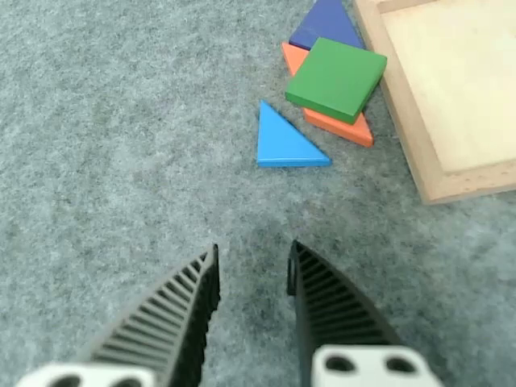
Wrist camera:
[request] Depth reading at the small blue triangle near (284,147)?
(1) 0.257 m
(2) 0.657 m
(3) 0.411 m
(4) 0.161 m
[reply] 4
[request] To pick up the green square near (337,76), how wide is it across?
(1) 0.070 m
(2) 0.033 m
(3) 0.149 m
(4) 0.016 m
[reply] 2
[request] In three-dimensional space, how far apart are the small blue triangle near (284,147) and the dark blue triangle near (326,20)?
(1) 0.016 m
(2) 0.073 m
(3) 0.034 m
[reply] 2
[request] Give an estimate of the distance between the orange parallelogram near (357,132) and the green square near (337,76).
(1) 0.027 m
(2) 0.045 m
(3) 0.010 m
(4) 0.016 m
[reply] 1
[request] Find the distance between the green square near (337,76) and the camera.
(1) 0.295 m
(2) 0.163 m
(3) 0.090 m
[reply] 2
